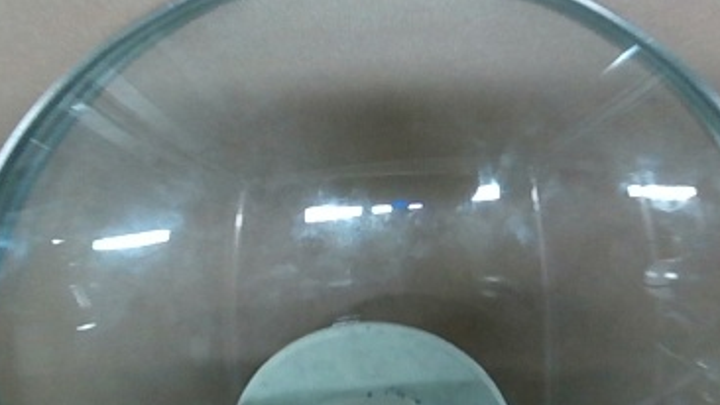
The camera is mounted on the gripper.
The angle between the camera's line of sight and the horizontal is 76 deg.
